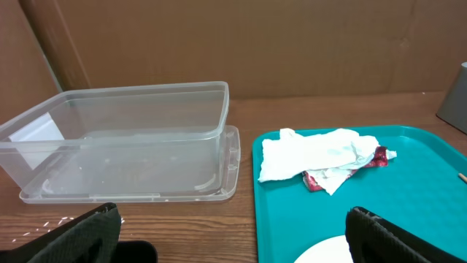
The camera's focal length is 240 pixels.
Fingertips to the tray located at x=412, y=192: how far?
1: 3.1 cm
2: 14.4 cm
3: 6.6 cm
4: 31.3 cm
Answer: 4
